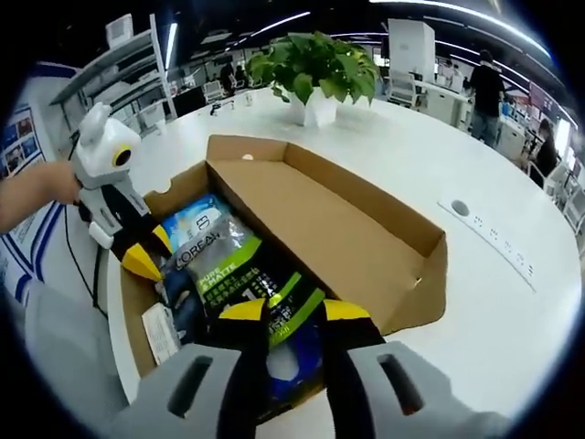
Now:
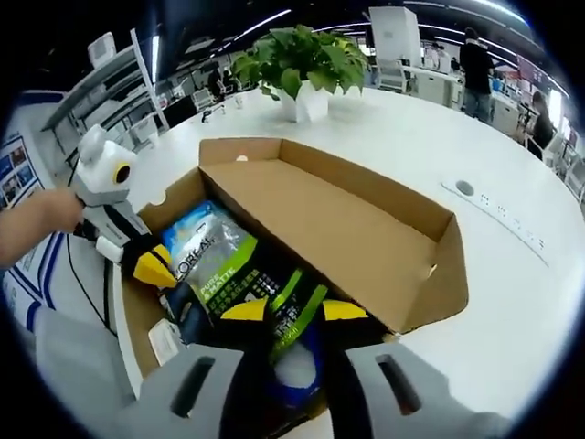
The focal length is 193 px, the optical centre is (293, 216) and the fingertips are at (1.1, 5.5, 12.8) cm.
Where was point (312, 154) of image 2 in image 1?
[315, 160]
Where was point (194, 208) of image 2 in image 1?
[196, 199]
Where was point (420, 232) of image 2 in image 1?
[410, 246]
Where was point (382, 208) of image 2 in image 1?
[377, 221]
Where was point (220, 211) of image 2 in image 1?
[223, 206]
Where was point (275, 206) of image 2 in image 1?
[277, 207]
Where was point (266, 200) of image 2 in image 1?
[268, 201]
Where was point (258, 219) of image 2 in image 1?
[260, 217]
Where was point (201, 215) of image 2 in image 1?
[203, 207]
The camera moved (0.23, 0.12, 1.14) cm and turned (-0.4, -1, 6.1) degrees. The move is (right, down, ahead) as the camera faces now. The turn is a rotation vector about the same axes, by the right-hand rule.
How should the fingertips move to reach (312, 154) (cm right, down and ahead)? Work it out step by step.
In image 1: (315, 160)
Lens distortion: small
Without the rotation = (315, 160) rotated by (0.4, 1, -6.1) degrees = (312, 156)
Shift in y = 156 - 154 = 2 px, too small to triangulate
Depth by eye ~ 28.5 cm
Right of the camera ~ 2.9 cm
Down from the camera ~ -9.6 cm
Offset = (right, down, depth) - fingertips = (2.9, -9.6, 28.5) - (1.1, 5.5, 12.8) = (1.8, -15.1, 15.7) cm
Is that point where the fingertips would close? no
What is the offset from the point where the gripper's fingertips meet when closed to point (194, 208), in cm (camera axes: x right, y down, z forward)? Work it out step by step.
In image 1: (196, 199)
Lens distortion: small
Without the rotation = (196, 199) rotated by (0.4, 1, -6.1) degrees = (199, 208)
Shift in x = 199 - 194 = 5 px, too small to triangulate
Depth by eye ~ 26.8 cm
Right of the camera ~ -15.2 cm
Down from the camera ~ -1.3 cm
Offset = (right, down, depth) - fingertips = (-15.2, -1.3, 26.8) - (1.1, 5.5, 12.8) = (-16.3, -6.8, 14.0) cm
Is that point where the fingertips would close? no
